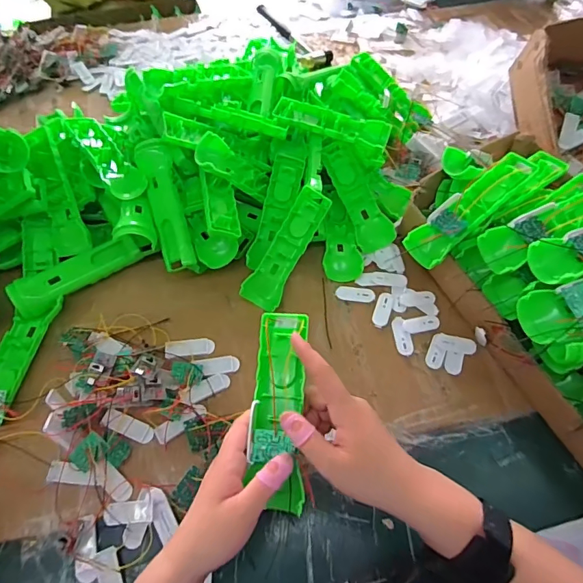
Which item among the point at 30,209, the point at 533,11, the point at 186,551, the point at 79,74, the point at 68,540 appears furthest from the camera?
the point at 533,11

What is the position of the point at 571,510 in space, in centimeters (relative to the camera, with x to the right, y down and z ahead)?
(29.1, 22.8, 45.3)

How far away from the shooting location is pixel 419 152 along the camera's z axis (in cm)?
66.7

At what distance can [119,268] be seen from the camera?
23.14 inches

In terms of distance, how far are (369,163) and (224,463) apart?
1.471 ft

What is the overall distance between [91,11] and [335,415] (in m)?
1.174

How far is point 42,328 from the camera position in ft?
1.759

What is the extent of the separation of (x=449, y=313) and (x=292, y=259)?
0.211 meters

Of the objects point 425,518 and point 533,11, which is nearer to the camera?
point 425,518

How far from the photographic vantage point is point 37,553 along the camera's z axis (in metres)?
0.432

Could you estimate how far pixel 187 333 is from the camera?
545 mm

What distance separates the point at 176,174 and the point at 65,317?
0.759 ft

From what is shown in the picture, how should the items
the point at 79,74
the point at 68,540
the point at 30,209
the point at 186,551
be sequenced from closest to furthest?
the point at 186,551, the point at 68,540, the point at 30,209, the point at 79,74

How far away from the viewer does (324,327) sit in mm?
544

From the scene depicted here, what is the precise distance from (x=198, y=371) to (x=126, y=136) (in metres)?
0.348

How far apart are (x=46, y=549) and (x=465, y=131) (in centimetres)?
79.5

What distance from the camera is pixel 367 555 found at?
0.431 meters

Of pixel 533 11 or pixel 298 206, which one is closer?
pixel 298 206

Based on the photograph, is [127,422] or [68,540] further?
[127,422]

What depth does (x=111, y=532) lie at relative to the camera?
440 mm

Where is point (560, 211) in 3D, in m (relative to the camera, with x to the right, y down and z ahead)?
(0.283, -0.084, 0.458)

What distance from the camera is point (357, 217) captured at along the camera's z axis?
23.63 inches

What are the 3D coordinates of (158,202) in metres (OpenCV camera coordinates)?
(-0.167, -0.112, 0.548)
